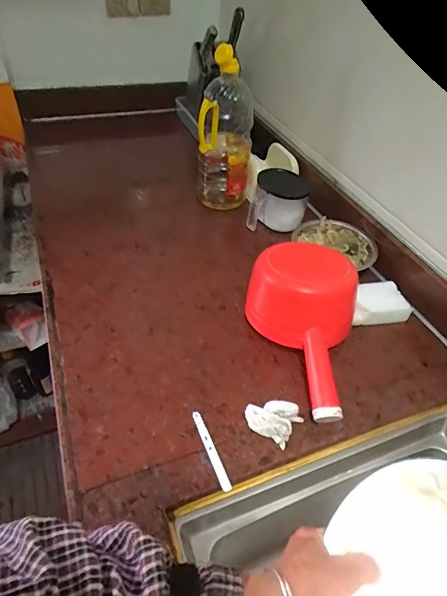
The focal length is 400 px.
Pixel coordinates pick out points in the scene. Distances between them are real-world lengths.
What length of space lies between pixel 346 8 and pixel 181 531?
93.2 cm

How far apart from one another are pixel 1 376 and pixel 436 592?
1332 millimetres

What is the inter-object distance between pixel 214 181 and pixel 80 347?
0.543 meters

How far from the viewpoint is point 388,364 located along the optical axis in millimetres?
614

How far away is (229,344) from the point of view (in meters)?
0.613

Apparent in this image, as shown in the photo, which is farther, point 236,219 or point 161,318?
point 236,219

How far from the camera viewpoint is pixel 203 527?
1.508ft

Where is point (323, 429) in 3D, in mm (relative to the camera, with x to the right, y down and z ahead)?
(131, 173, 527)

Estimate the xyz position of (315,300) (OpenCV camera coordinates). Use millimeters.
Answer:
(130, 4, 566)

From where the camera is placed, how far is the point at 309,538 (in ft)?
1.132

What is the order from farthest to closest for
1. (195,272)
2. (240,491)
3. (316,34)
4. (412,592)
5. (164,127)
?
(164,127)
(316,34)
(195,272)
(240,491)
(412,592)

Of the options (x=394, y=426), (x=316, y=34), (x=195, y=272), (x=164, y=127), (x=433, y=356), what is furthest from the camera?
(x=164, y=127)

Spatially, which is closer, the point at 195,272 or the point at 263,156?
the point at 195,272

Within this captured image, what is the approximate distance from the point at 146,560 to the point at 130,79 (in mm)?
1373

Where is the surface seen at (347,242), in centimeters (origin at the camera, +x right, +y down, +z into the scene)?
(23.0, -10.3, 74.2)

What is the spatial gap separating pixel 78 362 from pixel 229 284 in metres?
0.286

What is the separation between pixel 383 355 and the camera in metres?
0.624

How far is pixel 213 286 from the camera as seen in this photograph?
2.352ft

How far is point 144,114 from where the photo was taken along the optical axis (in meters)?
1.375

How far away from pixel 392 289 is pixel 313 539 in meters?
0.467

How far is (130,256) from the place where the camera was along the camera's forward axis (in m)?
0.748

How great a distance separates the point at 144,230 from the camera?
803mm
